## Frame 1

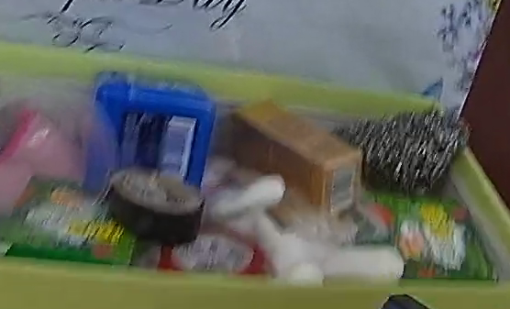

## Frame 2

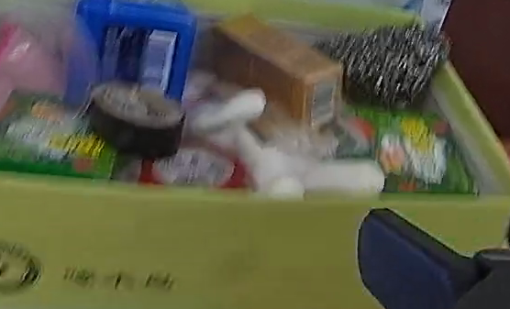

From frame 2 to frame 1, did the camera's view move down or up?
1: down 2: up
2: up
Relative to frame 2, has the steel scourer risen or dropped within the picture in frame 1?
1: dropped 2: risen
1: dropped
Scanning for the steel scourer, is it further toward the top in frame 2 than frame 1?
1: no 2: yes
2: yes
